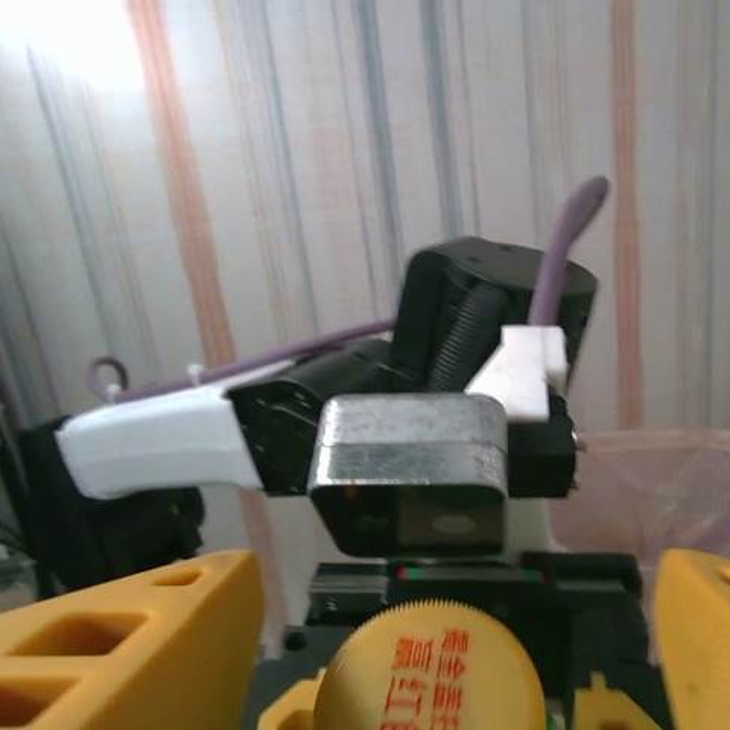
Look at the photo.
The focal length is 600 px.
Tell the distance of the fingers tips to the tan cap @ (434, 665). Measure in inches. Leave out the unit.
0.5

